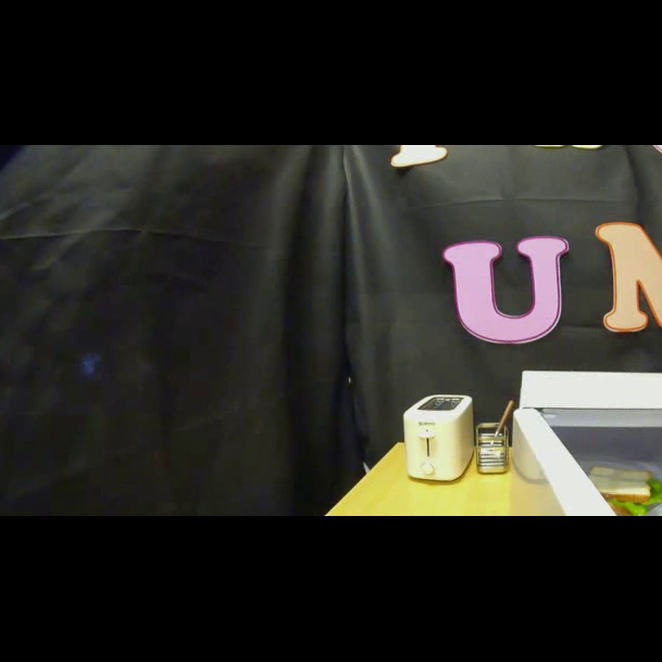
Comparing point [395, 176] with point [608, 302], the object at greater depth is point [395, 176].
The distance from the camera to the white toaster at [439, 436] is 590 millimeters.
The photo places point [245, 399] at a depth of 660 millimeters.
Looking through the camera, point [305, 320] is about 841 millimeters away.
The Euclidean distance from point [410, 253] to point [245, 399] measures 571 millimeters.
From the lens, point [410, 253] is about 877 millimeters away.
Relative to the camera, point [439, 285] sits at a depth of 841 millimeters.
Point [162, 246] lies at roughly 570 millimeters from the camera.
